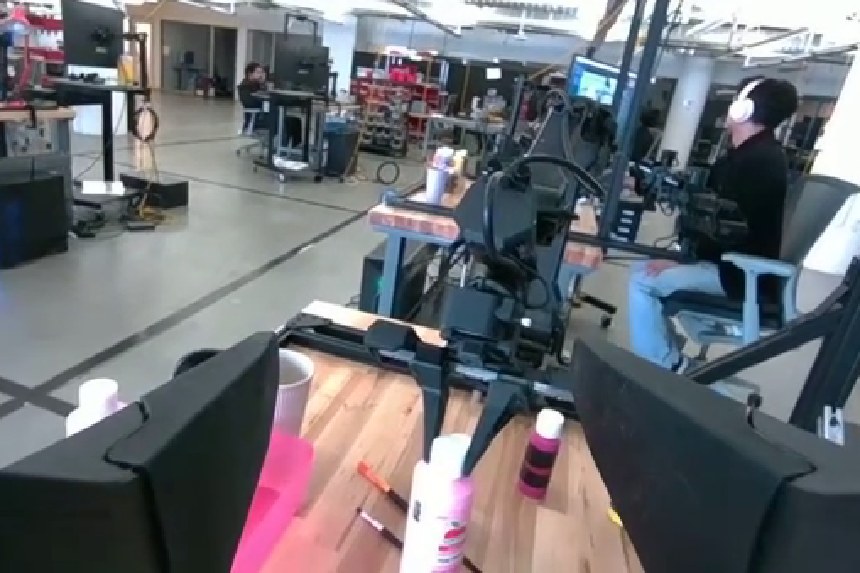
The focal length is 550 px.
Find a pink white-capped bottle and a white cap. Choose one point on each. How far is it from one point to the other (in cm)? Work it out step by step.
Pink white-capped bottle: pixel (90, 408), depth ≈ 42.6 cm
White cap: pixel (450, 447), depth ≈ 42.7 cm
Gap across the image ≈ 28.3 cm
Depth gap = 42.7 − 42.6 = 0.1 cm
Total distance = √(gap across the image² + depth gap²) = √(28.3² + 0.1²) = 28.3 cm
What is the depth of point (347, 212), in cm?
524.0
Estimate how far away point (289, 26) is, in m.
5.355
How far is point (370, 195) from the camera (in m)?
5.686
